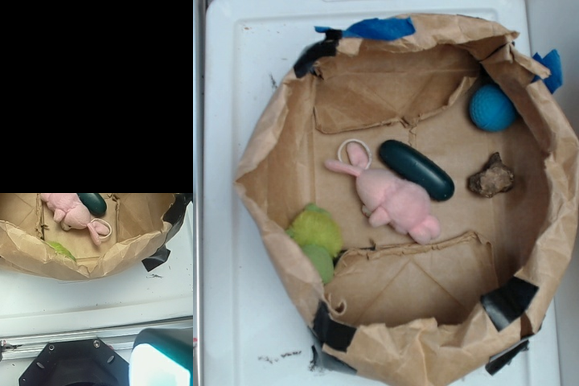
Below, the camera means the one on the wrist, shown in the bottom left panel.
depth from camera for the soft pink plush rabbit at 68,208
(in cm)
About 25.6 cm
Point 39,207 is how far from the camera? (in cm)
About 27.0 cm
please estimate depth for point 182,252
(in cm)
About 31.9 cm
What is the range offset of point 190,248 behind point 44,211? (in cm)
About 4.9 cm
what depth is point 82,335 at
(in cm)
About 28.8 cm
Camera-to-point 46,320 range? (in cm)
About 27.9 cm
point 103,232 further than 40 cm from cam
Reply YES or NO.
NO
